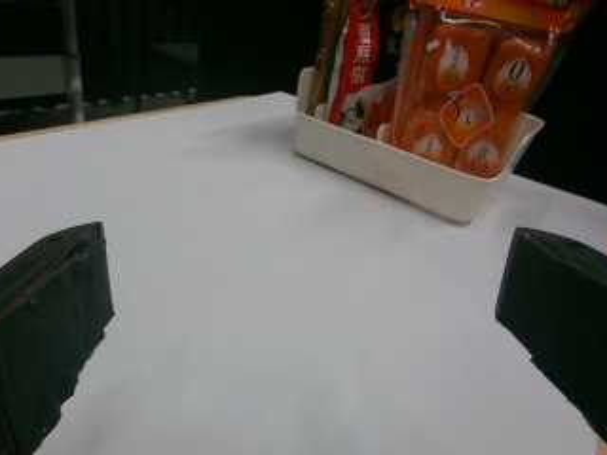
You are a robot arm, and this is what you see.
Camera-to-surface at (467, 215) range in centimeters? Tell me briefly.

40.3 centimetres or so.

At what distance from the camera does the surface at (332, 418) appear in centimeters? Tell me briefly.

Looks like 20.0 centimetres.

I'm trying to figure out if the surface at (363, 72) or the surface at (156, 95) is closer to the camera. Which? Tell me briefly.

the surface at (363, 72)

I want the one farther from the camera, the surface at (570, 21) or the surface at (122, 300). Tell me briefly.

The surface at (570, 21), by depth.

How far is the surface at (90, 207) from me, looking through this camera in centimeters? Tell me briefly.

30.6 centimetres or so.

